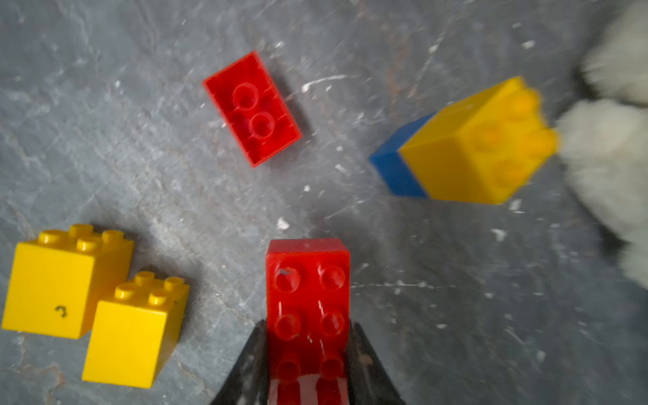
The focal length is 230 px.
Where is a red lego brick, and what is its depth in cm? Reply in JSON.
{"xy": [241, 89], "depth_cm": 12.1}
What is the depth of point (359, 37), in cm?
14.8
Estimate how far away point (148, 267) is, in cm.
13.9
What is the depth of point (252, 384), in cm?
6.6
